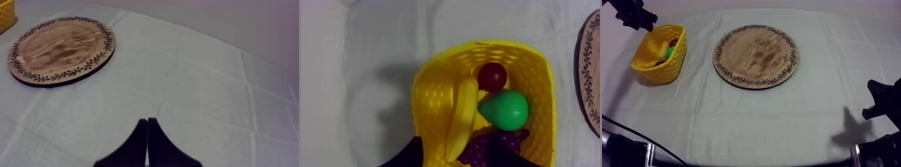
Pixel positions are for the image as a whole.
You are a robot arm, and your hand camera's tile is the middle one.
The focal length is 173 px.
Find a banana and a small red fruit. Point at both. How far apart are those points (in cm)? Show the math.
Banana: at (462, 118), depth ≈ 26.6 cm
Small red fruit: at (492, 76), depth ≈ 27.8 cm
Offset in the image plane ≈ 8.3 cm
Depth offset = 27.8 - 26.6 = 1.2 cm
Straight-line distance = √(offset in the image plane² + depth offset²) = √(8.3² + 1.2²) = 8.4 cm
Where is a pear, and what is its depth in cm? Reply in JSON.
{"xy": [506, 109], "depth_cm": 25.5}
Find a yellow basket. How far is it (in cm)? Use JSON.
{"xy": [430, 102], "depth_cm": 26.3}
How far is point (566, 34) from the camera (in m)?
0.281
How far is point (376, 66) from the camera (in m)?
0.374
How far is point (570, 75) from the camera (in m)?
0.279
